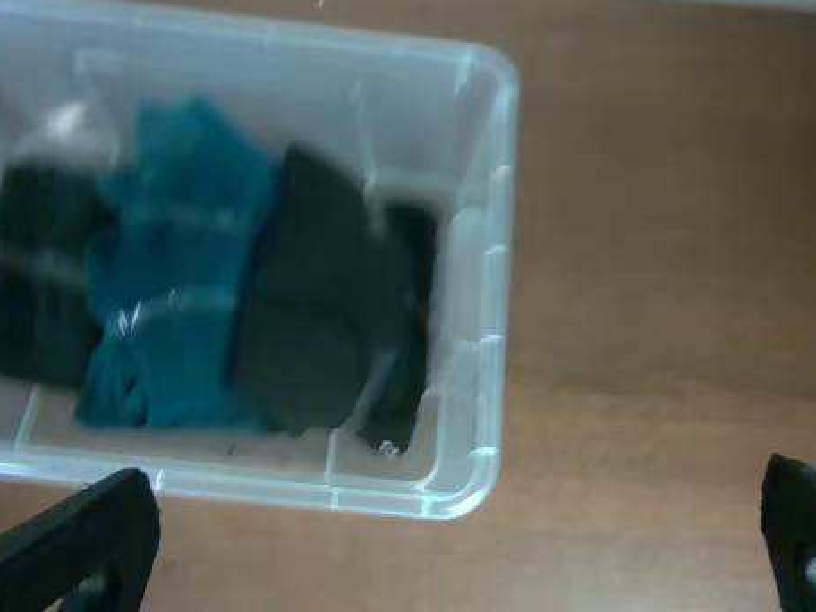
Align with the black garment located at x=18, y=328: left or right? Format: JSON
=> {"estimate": "left"}
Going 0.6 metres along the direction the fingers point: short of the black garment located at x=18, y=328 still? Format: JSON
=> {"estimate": false}
